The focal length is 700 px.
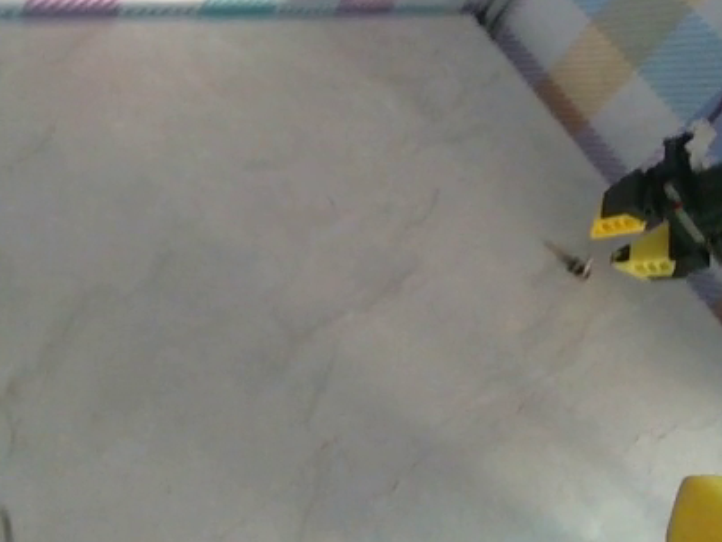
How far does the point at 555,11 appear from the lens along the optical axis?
0.896 m

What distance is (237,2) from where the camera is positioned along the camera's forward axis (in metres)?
0.716

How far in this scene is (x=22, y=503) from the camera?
14.77 inches

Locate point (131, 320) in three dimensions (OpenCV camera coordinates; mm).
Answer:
(-155, 33, 463)

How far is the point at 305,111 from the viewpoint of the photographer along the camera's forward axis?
66.0cm

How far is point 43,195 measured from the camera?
48.8 centimetres

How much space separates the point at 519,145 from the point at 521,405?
1.075ft

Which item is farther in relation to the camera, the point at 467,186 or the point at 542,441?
the point at 467,186

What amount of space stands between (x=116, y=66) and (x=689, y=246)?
1.668 feet

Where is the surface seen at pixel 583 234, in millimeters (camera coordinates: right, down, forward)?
(228, -38, 732)

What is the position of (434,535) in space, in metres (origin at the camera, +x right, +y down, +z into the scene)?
(0.048, 0.175, 0.470)

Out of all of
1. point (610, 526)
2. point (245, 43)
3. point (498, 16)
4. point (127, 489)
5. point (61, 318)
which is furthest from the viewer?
point (498, 16)

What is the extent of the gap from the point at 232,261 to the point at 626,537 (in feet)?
1.179

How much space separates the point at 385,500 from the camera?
47.0 centimetres

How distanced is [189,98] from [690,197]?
16.92 inches

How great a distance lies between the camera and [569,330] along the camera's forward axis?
0.640 meters

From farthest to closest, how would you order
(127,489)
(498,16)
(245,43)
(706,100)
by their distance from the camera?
1. (498,16)
2. (706,100)
3. (245,43)
4. (127,489)

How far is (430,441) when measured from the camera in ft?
1.674

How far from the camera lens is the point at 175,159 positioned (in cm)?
55.9

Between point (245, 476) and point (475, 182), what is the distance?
393 mm

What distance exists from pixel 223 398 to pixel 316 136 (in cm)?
28.4

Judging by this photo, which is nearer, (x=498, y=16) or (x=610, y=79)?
(x=610, y=79)

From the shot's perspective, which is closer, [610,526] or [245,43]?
[610,526]
